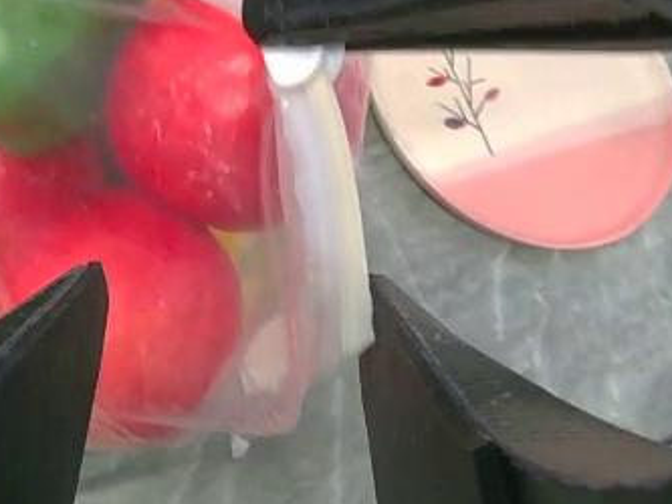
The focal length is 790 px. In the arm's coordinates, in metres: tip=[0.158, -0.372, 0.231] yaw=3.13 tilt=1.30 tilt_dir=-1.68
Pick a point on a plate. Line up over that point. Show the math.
Plate: at (568, 180)
Going straight down, the gripper lands at: (157, 352)
Offset right in the image ≈ 0.256 m
Offset up in the image ≈ 0.143 m
Image right, in the arm's axes = (cos(yaw), sin(yaw)) = (cos(3.13), sin(3.13)) = (-1.000, 0.012)
Image up, in the arm's axes = (-sin(yaw), cos(yaw)) = (-0.012, -1.000)
Move = offset right × image right + offset up × image up = 0.256 × (-1.000, 0.012) + 0.143 × (-0.012, -1.000) = (-0.258, -0.140) m
Target = tip + move = (0.158, -0.372) + (-0.258, -0.140) = (-0.100, -0.512) m
Distance to move = √((-0.258)² + (-0.140)²) = 0.294 m
Lined up before the move (within 0.02 m)? 0.294 ≥ 0.02, so no
